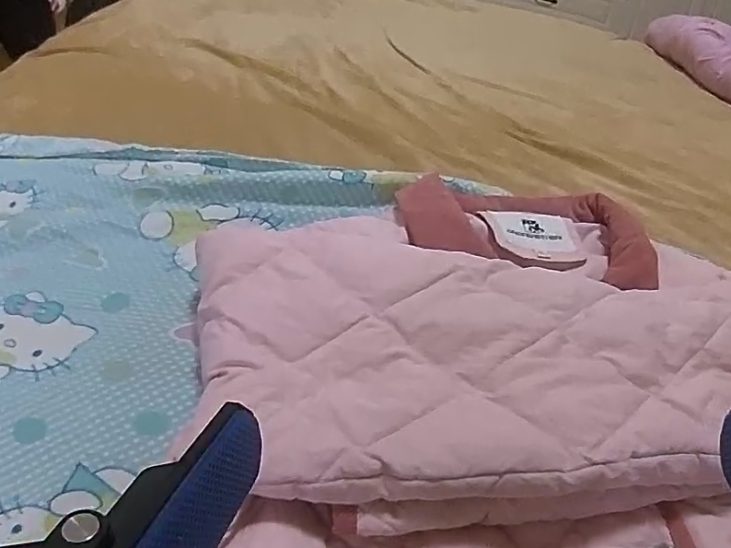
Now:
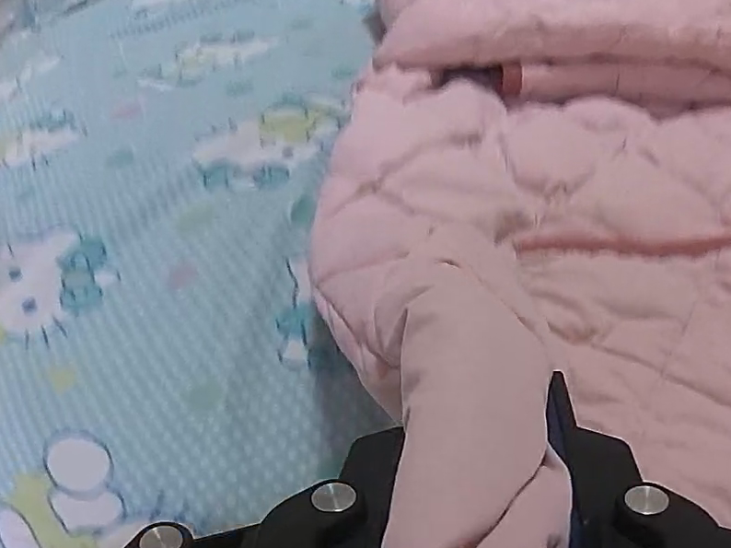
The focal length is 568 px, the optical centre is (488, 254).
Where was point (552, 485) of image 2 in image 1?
out of view
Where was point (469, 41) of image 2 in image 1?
[288, 483]
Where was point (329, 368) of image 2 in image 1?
out of view
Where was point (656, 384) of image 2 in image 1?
out of view
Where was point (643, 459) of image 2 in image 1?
out of view
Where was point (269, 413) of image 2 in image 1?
out of view
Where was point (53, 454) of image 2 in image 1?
out of view
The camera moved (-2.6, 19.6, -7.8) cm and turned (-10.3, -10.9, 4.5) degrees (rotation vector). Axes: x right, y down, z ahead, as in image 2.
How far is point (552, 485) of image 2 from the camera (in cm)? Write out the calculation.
Same point in image 1: out of view, so can't triangulate
Estimated depth: about 8.2 cm
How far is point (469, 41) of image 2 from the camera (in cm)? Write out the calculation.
Same point in image 1: (288, 483)
Lens distortion: too large to triangulate
Estimated depth: about 33.6 cm
